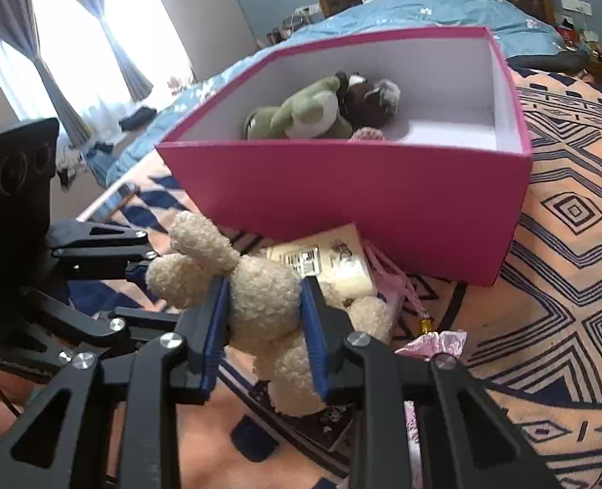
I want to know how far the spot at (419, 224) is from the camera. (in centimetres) 15.4 cm.
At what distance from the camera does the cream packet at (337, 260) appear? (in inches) 6.4 in.
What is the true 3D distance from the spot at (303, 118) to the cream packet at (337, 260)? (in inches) 6.2 in.
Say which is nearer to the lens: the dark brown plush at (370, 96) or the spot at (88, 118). The dark brown plush at (370, 96).
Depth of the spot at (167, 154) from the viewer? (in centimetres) 23.0 cm.
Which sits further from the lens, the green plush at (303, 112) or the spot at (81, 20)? The spot at (81, 20).
